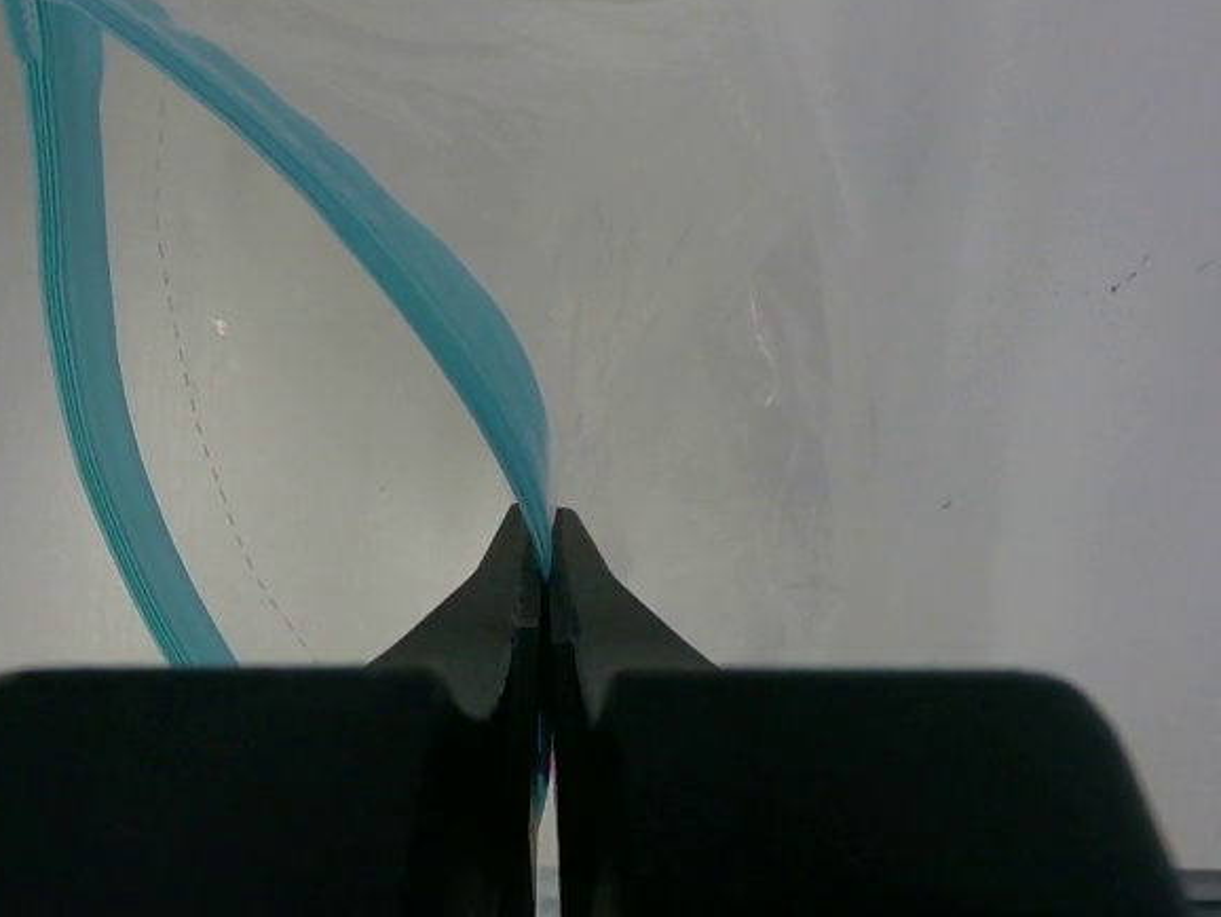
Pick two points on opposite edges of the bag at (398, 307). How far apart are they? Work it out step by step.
Real size ≈ 31.3 cm
Endpoints: (48, 311), (823, 304)
Size in the image = √((823 − 48)² + (311 − 304)²) = 775 px
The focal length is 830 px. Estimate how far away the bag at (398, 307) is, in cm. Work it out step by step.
Depth = focal length × real size / size in the image = 830 × 31.3 / 775 = 33.5 cm
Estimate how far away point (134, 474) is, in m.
0.333
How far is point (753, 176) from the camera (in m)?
0.338
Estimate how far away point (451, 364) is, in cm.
34.0
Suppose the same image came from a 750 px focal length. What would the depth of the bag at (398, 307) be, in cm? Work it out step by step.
Depth = focal length × real size / size in the image = 750 × 31.3 / 775 = 30.3 cm
